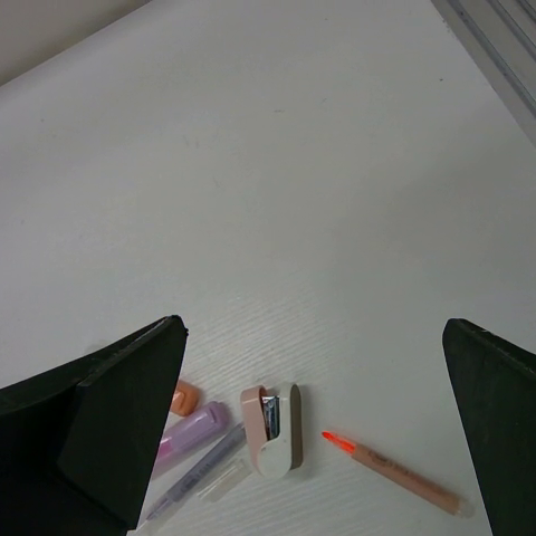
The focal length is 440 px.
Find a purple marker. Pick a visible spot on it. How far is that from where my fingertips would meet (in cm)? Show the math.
Where the fingertips would meet: pixel (311, 328), depth ~ 14.9 cm
Purple marker: pixel (197, 429), depth ~ 33.4 cm
Ahead = object depth - fingertip depth = 33.4 - 14.9 = 18.5 cm
Right of the fingertips ~ -8.7 cm
Down from the fingertips ~ 10.3 cm
Total distance = sqrt(ahead**2 + right**2 + down**2) = sqrt(18.5**2 + (-8.7)**2 + 10.3**2) = 22.9 cm
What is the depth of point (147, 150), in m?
0.45
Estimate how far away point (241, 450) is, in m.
0.33
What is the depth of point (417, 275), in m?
0.34
